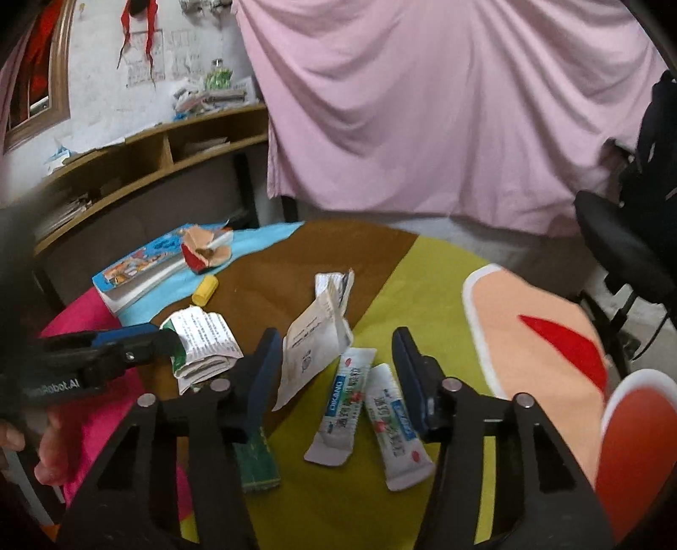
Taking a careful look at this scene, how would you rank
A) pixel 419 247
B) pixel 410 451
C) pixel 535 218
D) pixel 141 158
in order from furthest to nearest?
pixel 535 218 > pixel 141 158 > pixel 419 247 > pixel 410 451

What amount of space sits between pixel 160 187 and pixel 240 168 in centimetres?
44.3

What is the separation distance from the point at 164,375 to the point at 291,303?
0.113 meters

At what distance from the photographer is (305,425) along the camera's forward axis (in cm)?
12.1

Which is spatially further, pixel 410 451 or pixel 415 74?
pixel 415 74

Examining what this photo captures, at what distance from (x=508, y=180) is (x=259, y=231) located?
2.628 ft

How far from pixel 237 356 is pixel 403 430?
10.3 cm

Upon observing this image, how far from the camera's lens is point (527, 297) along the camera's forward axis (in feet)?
0.581

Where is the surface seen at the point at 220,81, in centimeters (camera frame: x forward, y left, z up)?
(78.3, 46.1, 77.1)

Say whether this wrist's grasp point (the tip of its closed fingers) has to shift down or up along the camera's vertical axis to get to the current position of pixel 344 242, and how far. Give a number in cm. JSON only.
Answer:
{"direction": "up", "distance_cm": 6.4}

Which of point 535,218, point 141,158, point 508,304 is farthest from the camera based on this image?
point 535,218

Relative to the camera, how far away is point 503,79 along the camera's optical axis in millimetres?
513

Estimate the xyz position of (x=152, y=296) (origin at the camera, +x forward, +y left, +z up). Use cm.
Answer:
(23.4, 19.8, -3.0)

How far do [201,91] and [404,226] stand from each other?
1.045m

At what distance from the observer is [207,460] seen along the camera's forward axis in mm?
45

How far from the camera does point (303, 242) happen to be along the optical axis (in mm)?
282

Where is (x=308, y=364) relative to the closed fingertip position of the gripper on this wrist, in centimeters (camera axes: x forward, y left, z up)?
(0.0, 1.4, -1.3)

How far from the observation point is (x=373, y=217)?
41.37 inches

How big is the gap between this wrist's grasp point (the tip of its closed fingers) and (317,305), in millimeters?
35

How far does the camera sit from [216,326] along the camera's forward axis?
0.170 m

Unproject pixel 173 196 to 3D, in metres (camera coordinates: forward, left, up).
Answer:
(0.966, 0.709, 0.322)

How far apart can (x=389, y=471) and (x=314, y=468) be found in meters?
0.036

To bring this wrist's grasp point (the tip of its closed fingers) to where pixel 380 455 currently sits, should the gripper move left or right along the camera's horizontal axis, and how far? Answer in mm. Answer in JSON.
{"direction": "right", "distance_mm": 22}

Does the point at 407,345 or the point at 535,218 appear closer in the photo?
the point at 407,345

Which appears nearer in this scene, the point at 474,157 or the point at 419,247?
the point at 419,247

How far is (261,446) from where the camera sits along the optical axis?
9.8 cm

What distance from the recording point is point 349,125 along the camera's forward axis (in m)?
0.828
